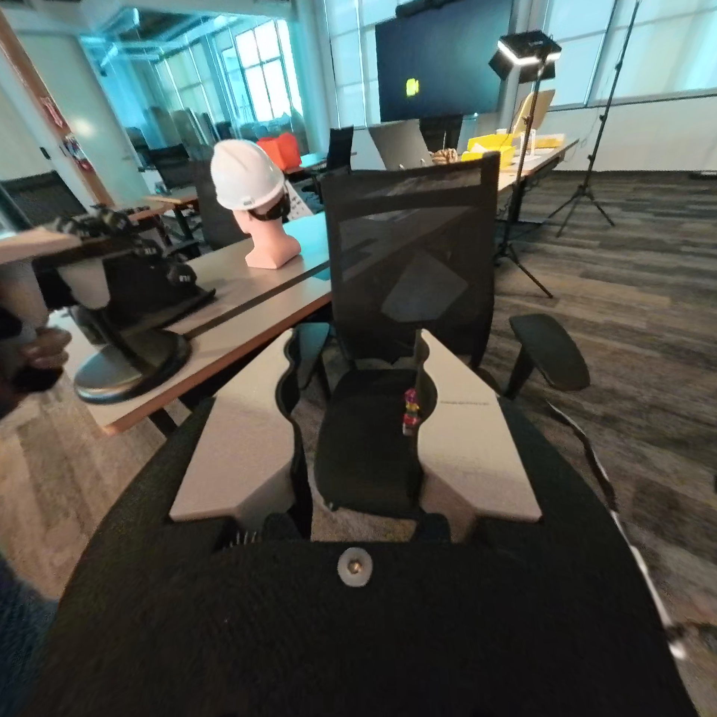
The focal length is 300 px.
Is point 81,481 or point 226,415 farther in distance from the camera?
point 81,481

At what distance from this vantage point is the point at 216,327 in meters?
0.842

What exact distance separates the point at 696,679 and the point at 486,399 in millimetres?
1231

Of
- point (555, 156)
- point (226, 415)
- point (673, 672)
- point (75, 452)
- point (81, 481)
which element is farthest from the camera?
point (555, 156)

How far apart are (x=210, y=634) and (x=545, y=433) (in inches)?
57.80

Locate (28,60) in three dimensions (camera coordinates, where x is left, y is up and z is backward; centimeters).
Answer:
(370.0, 333.6, -336.9)

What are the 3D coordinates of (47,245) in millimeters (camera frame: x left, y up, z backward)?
(203, 74, -197)

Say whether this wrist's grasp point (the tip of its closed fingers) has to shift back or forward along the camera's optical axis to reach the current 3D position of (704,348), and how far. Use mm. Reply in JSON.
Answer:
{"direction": "forward", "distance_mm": 1347}

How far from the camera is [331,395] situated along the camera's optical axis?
93.1 centimetres

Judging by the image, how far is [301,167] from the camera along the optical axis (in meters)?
3.345

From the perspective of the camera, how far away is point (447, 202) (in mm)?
771

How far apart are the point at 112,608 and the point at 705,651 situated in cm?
132.2

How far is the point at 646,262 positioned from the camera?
2222 mm

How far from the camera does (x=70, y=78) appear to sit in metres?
4.459

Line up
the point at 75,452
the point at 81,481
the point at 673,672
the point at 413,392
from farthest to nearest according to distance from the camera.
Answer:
the point at 75,452, the point at 81,481, the point at 413,392, the point at 673,672

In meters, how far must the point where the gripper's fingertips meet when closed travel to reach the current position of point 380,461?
0.635

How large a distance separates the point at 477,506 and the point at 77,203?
13.584 feet

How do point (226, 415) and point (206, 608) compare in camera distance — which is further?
point (226, 415)

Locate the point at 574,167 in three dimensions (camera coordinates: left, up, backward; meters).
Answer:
(-3.101, 2.746, -4.325)

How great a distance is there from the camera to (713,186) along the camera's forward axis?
3.298 metres

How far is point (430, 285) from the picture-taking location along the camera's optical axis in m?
0.854

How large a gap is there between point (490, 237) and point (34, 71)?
5.643 meters

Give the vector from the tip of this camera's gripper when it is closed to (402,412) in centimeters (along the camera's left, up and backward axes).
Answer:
(-12.3, -16.6, -68.9)

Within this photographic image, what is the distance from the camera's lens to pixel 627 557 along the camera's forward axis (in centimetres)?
5.5

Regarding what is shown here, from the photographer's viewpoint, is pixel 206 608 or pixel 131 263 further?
pixel 131 263

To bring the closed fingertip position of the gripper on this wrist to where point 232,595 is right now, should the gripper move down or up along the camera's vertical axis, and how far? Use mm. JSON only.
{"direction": "down", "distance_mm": 51}

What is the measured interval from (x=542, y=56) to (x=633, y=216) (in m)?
2.391
